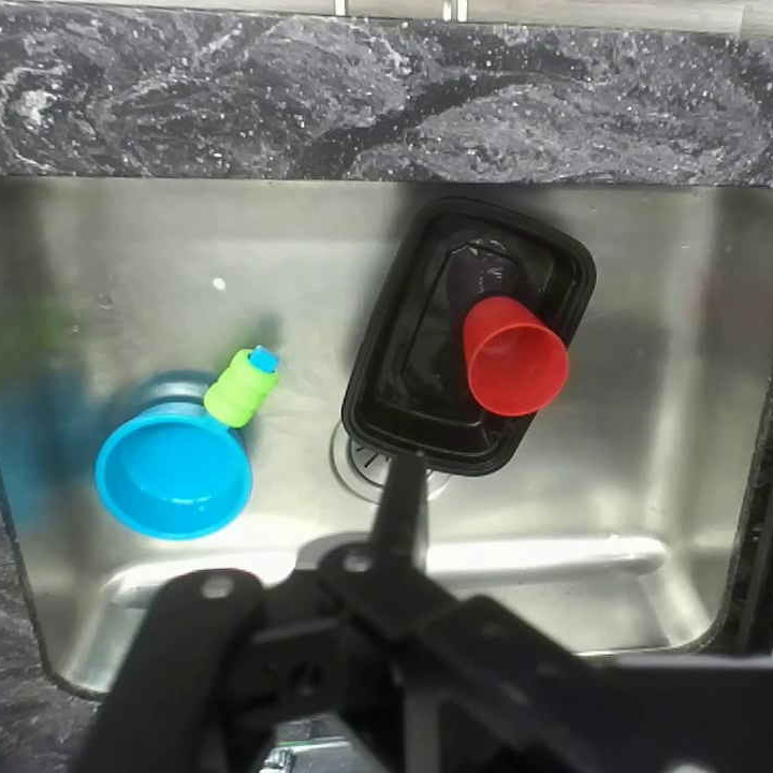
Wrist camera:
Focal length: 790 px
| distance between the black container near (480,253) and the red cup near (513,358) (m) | 0.087 |
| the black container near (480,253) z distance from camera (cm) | 63.0 |
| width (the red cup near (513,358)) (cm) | 7.7 |
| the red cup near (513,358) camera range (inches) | 25.0 |
